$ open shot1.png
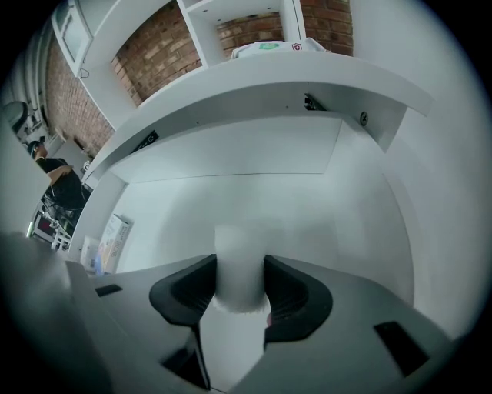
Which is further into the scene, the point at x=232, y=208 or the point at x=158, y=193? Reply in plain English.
That would be the point at x=158, y=193.
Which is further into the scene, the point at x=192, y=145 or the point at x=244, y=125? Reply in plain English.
The point at x=192, y=145 is further away.
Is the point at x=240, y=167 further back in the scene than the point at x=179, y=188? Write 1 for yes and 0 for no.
0
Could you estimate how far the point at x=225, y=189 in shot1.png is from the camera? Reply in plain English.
It's about 0.159 m away.
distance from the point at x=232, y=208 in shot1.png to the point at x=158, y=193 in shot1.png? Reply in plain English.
Roughly 0.161 m.
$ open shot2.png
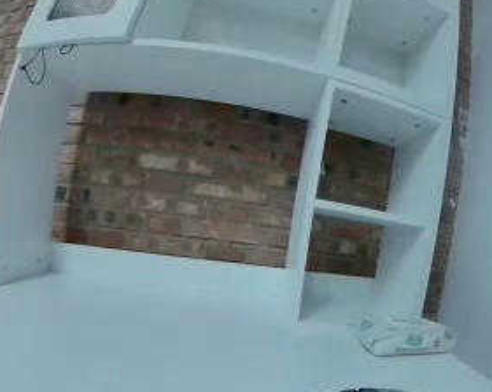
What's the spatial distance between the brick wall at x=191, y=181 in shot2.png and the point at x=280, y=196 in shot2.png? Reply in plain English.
I get 0.255 m.
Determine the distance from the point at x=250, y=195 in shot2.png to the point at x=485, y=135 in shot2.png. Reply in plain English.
Close to 0.808 m.
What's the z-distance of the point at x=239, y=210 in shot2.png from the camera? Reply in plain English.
0.784 m from the camera.
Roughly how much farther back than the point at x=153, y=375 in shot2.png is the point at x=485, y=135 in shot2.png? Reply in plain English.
Looks like 0.384 m.
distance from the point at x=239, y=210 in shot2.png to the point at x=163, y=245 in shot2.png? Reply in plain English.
Somewhere around 0.236 m.
